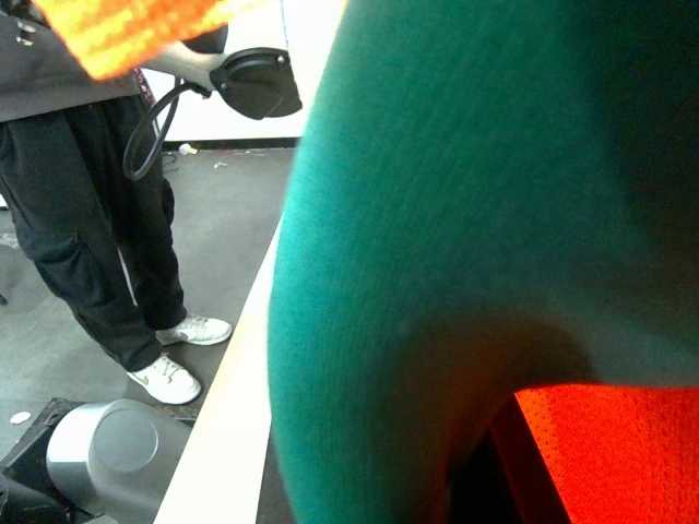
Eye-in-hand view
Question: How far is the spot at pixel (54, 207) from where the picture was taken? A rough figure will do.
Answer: approximately 82 cm

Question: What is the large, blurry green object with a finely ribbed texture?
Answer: It appears to be a piece of green fabric, seen very close to the camera.

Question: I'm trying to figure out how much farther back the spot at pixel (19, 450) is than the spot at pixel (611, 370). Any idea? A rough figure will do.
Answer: approximately 23 cm

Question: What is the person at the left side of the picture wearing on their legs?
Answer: Black trousers

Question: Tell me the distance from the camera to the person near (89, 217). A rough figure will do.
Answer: approximately 87 cm

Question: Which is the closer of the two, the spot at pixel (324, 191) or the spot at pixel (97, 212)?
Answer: the spot at pixel (324, 191)

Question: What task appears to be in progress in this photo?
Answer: Possibly handling fabric items

